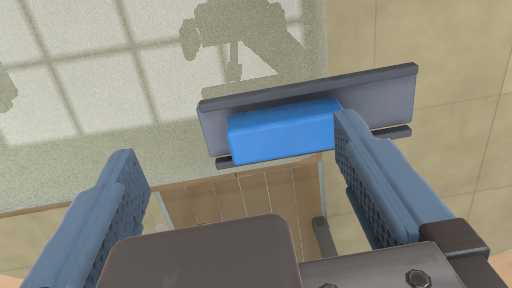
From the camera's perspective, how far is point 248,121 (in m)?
0.24

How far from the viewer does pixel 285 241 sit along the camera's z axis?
0.165ft

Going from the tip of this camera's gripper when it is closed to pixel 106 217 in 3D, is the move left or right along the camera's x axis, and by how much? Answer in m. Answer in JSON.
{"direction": "left", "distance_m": 0.044}

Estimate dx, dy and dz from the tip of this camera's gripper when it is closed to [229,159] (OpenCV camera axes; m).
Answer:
(-0.014, 0.009, 0.120)

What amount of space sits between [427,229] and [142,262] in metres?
0.07

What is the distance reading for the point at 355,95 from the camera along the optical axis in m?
0.26

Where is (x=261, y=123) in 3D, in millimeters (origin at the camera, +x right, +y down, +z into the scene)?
(4, -15, 238)

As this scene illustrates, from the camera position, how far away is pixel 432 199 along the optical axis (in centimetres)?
9.3

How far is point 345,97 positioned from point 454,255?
198mm

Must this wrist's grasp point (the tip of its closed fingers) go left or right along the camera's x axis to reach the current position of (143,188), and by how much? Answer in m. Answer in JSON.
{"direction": "left", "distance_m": 0.046}

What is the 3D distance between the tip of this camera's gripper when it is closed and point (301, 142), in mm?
97

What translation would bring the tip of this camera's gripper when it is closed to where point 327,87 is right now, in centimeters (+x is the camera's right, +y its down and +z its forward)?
(6.4, -4.8, 8.8)

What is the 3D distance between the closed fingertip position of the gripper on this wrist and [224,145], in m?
0.12

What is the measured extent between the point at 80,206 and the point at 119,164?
0.03m

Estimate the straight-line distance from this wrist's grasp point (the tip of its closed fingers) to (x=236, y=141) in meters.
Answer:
0.08

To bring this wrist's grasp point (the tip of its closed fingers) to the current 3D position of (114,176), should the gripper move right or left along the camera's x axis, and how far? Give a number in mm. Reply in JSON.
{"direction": "left", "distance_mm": 49}

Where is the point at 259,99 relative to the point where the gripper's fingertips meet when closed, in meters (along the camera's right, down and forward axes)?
(0.012, -0.039, 0.089)

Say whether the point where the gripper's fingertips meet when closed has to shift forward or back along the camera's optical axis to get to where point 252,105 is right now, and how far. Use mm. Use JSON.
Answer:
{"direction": "forward", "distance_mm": 103}

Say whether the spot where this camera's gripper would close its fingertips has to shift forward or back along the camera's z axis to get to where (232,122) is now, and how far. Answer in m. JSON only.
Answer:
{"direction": "forward", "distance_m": 0.089}

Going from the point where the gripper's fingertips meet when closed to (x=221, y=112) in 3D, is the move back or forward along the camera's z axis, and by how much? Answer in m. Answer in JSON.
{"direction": "forward", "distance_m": 0.104}
